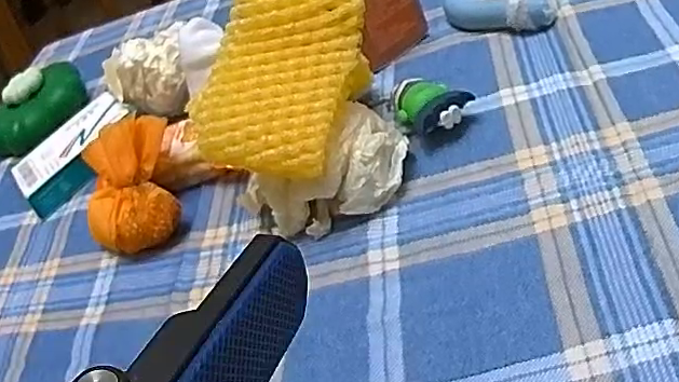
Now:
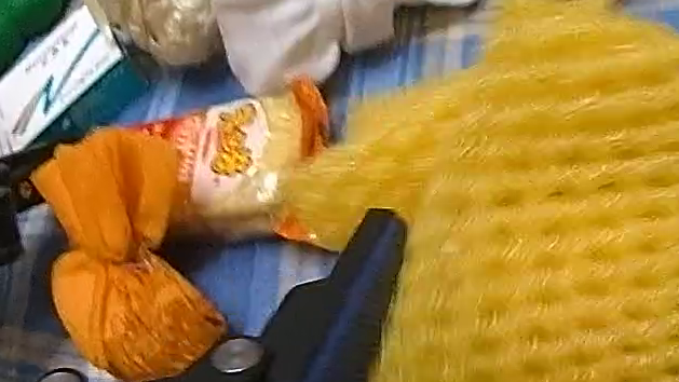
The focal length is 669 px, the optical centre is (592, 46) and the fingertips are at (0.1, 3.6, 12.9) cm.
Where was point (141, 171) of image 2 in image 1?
[145, 135]
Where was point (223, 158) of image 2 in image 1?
[187, 136]
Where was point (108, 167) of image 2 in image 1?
[128, 133]
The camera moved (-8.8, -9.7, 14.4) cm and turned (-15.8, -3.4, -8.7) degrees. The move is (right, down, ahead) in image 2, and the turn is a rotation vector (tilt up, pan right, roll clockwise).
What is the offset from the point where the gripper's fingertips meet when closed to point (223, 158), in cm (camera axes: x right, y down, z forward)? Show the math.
In image 1: (187, 136)
Lens distortion: significant, but it mostly cancels in the depth
With the camera's turn undone = (187, 136) rotated by (15.8, 3.4, 8.7) degrees = (240, -107)
Disparity in y = -107 - 158 = -265 px
Pixels from centre = -107 - 46 = -153 px
Depth = (focal length · move down - pixels from centre · move ahead) / disparity = (669 · (-9.7) - (-153) · 14.4) / (-265) = (-6489.3 - (-2203.2)) / (-265) = -4286.1 / (-265) = 16.2 cm
Right of the camera ≈ -10.1 cm
Down from the camera ≈ 3.1 cm
From the fingertips = (right, down, depth) - fingertips = (-10.1, 3.1, 16.2) - (0.1, 3.6, 12.9) = (-10.2, -0.5, 3.3) cm
Between the fingers? no
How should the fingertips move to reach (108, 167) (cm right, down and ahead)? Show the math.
In image 1: (128, 133)
Lens distortion: too large to triangulate
Depth ≈ 13.2 cm
Right of the camera ≈ -12.0 cm
Down from the camera ≈ 3.0 cm
From the fingertips = (right, down, depth) - fingertips = (-12.0, 3.0, 13.2) - (0.1, 3.6, 12.9) = (-12.1, -0.6, 0.3) cm
Between the fingers? no
